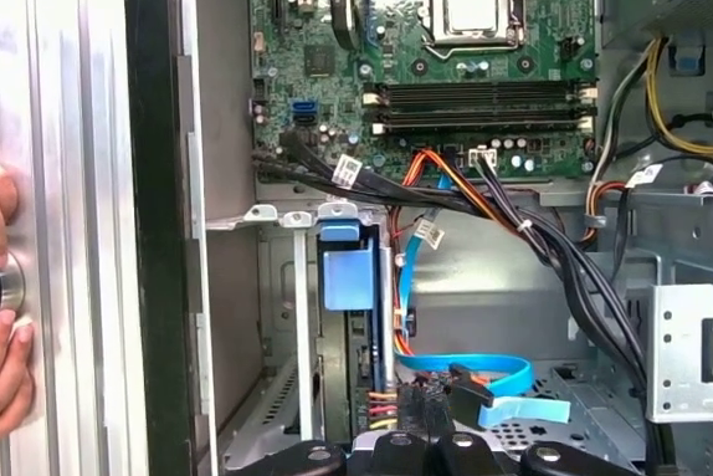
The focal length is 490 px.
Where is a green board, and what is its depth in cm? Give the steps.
Position in the image: (299, 49)
Opposite edges: (255, 44), (593, 44)
Apparent size = 593 - 255 = 338 px
Physical size ≈ 24.0 cm
Depth = focal length · physical size / apparent size = 490 · 24.0 / 338 = 34.8 cm
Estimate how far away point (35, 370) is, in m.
0.385
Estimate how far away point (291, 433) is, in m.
0.258
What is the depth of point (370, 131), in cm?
35.1
